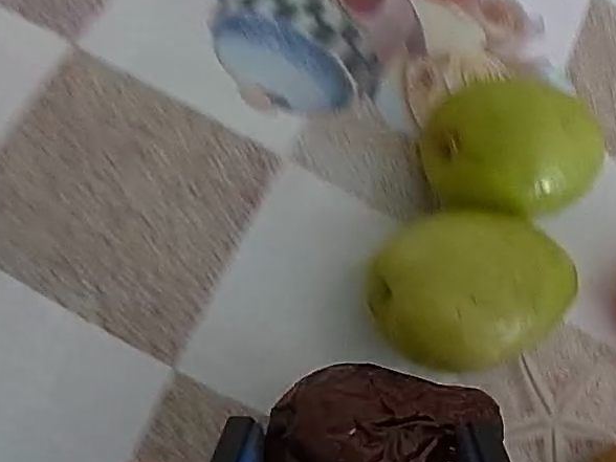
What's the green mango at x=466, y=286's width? Roughly 4.2 cm
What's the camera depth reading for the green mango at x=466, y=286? Roughly 13.2 cm
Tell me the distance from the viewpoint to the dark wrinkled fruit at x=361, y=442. Roughly 10.8 cm
